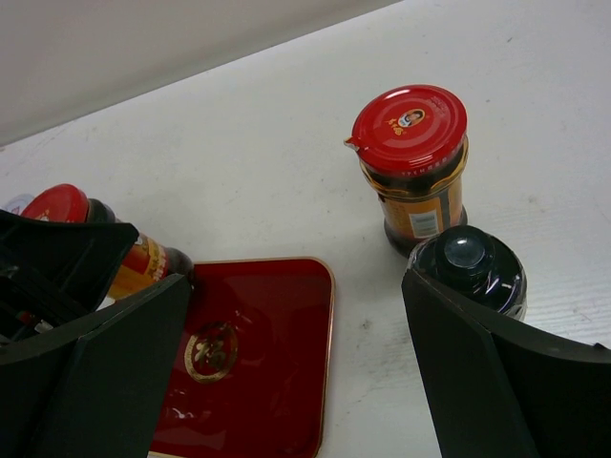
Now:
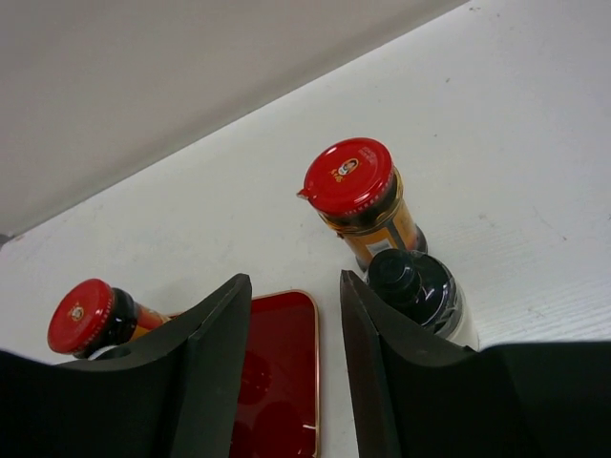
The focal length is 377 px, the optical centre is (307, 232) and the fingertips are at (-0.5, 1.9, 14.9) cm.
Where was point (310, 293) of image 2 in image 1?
[327, 262]
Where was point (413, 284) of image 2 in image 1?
[485, 271]
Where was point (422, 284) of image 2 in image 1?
[491, 272]
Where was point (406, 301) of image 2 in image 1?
[469, 289]
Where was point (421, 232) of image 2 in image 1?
[463, 207]
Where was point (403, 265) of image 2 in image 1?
[481, 250]
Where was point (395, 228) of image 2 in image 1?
[448, 200]
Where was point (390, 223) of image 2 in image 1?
[445, 194]
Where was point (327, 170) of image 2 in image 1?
[385, 118]
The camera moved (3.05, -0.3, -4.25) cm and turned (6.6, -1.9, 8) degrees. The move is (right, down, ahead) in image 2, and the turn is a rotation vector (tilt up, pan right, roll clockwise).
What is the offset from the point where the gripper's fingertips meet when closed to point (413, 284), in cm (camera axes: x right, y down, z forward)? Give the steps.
Same point in image 1: (485, 271)
Lens distortion: small
With the camera's turn undone = (485, 271) rotated by (-6.6, 1.9, -8) degrees = (510, 289)
Parallax in x = 510 - 413 = 97 px
Pixels from centre = 510 - 307 = 203 px
Depth = (focal length * move right - pixels from centre * move ahead) / parallax = (377 * 3.05 - 203 * (-4.25)) / 97 = (1149.85 - (-862.75)) / 97 = 2012.6 / 97 = 20.7 cm
Right of the camera = (x - centre x) * depth / focal length = (413 - 307) * 20.7 / 377 = 5.8 cm
Down from the camera = (y - centre y) * depth / focal length = (284 - 232) * 20.7 / 377 = 2.9 cm
From the fingertips = (right, down, depth) - fingertips = (5.8, 2.9, 20.7) - (-0.5, 1.9, 14.9) = (6.3, 1.0, 5.8) cm
Would the fingertips close on that exact spot? no
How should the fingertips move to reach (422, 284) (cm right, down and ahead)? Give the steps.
Same point in image 1: (491, 272)
Lens distortion: small
With the camera's turn undone = (491, 272) rotated by (-6.6, 1.9, -8) degrees = (517, 290)
Parallax in x = 517 - 422 = 95 px
Pixels from centre = 517 - 307 = 210 px
Depth = (focal length * move right - pixels from centre * move ahead) / parallax = (377 * 3.05 - 210 * (-4.25)) / 95 = (1149.85 - (-892.5)) / 95 = 2042.35 / 95 = 21.5 cm
Right of the camera = (x - centre x) * depth / focal length = (422 - 307) * 21.5 / 377 = 6.6 cm
Down from the camera = (y - centre y) * depth / focal length = (284 - 232) * 21.5 / 377 = 3.0 cm
From the fingertips = (right, down, depth) - fingertips = (6.6, 3.0, 21.5) - (-0.5, 1.9, 14.9) = (7.1, 1.1, 6.6) cm
Would the fingertips close on that exact spot? no
